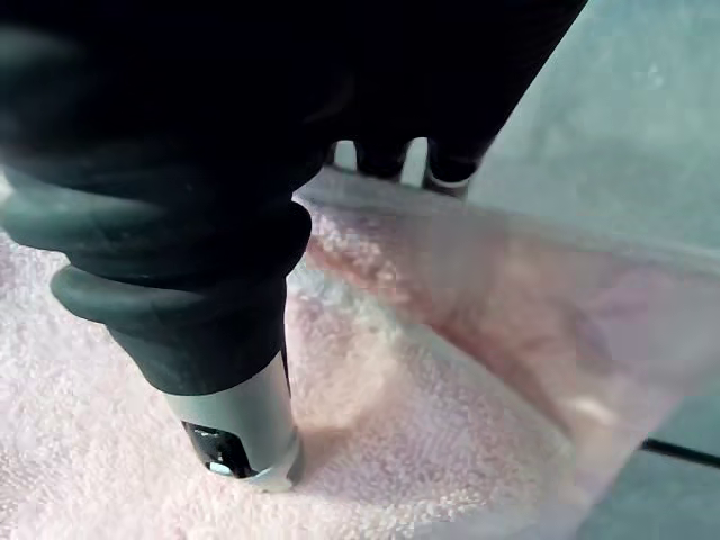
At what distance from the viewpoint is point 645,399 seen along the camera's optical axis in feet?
0.633

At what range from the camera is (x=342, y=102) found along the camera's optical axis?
0.056 meters

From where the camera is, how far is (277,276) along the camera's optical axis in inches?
2.45

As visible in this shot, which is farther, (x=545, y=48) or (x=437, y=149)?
(x=437, y=149)

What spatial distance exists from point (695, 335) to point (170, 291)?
24.6cm

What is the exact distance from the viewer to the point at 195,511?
0.368ft

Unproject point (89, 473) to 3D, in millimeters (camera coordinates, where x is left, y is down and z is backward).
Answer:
(91, 66, -118)

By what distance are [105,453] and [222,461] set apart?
0.065 m

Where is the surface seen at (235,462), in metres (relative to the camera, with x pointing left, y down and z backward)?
(0.029, 0.045, -0.087)

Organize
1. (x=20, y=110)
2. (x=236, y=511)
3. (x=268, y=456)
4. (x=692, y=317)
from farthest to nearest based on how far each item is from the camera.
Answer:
(x=692, y=317), (x=236, y=511), (x=268, y=456), (x=20, y=110)

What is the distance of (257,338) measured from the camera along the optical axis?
66mm

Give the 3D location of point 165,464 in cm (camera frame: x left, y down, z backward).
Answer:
(6.5, 6.3, -11.9)

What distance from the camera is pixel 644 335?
180mm

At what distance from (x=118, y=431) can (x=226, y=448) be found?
0.224 feet

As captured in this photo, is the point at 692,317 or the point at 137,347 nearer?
the point at 137,347

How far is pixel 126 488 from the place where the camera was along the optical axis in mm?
115

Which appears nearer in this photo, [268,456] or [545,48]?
[545,48]

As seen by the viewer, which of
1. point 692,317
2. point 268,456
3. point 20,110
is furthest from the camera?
point 692,317

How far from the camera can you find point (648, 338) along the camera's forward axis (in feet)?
0.590

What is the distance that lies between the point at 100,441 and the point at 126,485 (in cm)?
1.8

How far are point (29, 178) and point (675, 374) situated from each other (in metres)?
0.269

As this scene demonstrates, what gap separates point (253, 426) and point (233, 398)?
1.4 centimetres

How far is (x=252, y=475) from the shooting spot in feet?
0.307
